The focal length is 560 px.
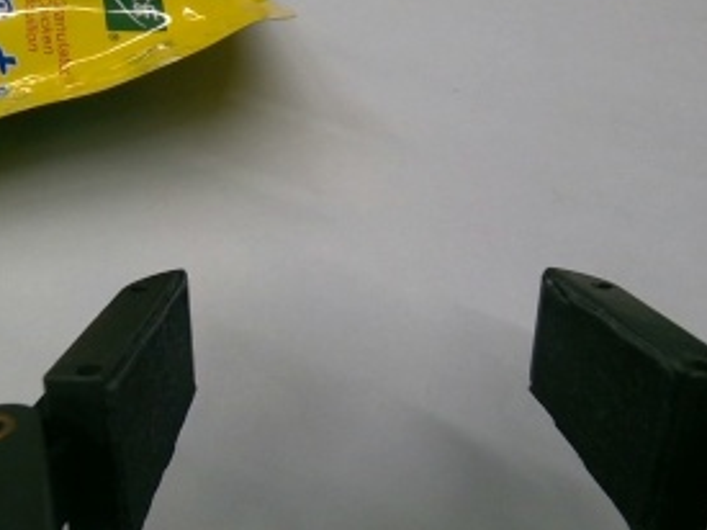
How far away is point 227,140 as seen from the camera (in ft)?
0.593

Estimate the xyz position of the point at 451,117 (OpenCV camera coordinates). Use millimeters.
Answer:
(33, -51, 197)

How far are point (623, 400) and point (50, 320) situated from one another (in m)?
0.127

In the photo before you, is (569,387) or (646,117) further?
(646,117)

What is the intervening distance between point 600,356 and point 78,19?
0.604 ft

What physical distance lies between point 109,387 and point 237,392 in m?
0.068

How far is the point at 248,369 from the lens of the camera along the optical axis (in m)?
0.133

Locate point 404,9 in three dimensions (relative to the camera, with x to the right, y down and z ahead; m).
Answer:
(0.021, -0.108, 0.238)

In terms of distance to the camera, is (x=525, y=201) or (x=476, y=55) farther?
(x=476, y=55)

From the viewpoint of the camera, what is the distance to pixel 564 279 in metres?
0.094

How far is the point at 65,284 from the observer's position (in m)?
0.142

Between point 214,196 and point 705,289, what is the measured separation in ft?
0.463

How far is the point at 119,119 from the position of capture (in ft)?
0.598

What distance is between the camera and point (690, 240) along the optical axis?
170 millimetres

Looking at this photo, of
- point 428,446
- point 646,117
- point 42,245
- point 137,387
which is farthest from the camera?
point 646,117

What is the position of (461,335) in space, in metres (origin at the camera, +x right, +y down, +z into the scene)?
(0.027, 0.018, 0.144)

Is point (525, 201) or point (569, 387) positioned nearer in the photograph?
point (569, 387)

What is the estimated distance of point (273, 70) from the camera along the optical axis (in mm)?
205

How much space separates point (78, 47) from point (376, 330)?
13.2 centimetres

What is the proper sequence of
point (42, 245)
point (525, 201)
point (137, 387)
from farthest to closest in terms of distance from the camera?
1. point (525, 201)
2. point (42, 245)
3. point (137, 387)

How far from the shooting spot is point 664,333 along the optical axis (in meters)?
0.077

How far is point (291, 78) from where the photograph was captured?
0.203m

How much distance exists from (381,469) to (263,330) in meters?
0.044
